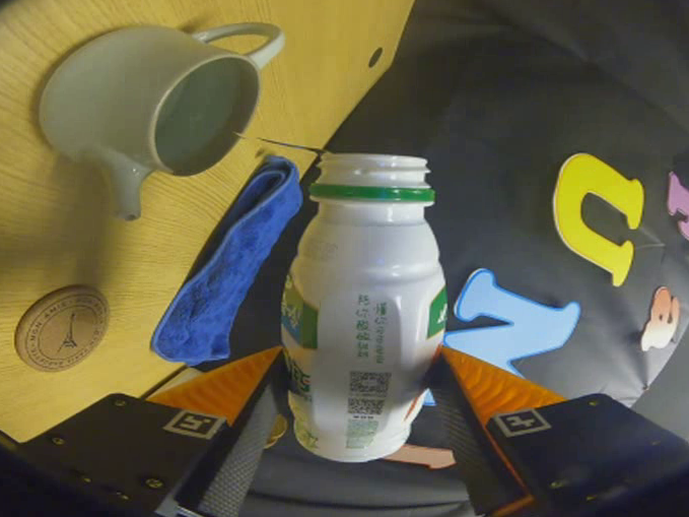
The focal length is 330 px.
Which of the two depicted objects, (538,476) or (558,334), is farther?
(558,334)

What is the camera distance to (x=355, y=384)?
0.366ft

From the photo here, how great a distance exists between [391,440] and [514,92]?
78.1 cm

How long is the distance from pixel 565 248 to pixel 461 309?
24.6 centimetres

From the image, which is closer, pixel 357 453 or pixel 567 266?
pixel 357 453

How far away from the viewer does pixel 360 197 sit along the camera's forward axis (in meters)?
0.098

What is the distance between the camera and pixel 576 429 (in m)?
0.063

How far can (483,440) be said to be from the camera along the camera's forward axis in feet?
0.243

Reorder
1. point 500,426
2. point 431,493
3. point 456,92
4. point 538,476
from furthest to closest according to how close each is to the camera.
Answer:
point 456,92
point 431,493
point 500,426
point 538,476

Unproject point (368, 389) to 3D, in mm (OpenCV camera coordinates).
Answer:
(9, 53, 112)

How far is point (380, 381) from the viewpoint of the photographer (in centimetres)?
11.0

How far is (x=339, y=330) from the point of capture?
104mm

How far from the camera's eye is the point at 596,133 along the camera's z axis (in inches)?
22.48

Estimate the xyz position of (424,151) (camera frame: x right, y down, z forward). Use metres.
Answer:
(0.170, -0.254, 0.657)

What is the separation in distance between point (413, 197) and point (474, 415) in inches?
3.12

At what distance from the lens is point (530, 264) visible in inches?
21.37

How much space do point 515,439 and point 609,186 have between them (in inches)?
28.25

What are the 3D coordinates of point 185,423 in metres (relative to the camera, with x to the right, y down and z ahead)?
(-0.042, 0.050, 0.072)

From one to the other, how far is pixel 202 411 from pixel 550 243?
0.621m

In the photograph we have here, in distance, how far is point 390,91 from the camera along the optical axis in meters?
0.639

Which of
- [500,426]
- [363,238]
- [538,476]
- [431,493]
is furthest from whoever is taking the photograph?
[431,493]
